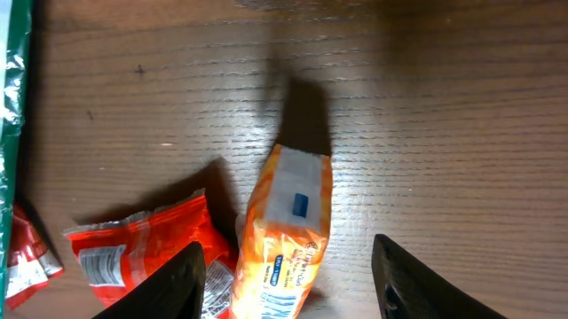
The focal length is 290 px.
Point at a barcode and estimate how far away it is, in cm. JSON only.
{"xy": [99, 260], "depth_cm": 15.2}
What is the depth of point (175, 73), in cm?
11.5
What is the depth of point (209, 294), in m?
0.138
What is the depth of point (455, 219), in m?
0.137
